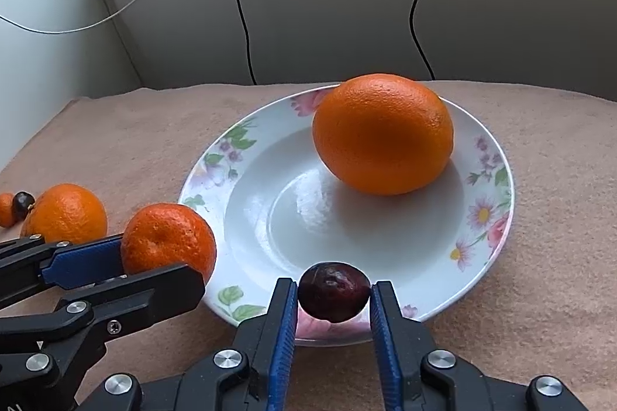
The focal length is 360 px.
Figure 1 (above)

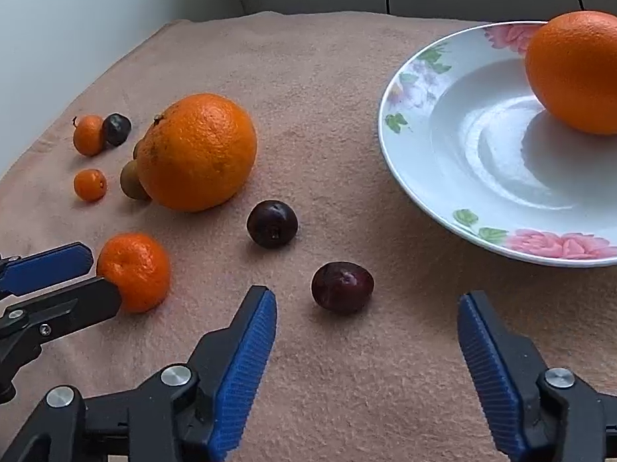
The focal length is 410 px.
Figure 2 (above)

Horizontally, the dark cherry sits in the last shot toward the left.
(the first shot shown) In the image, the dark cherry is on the left.
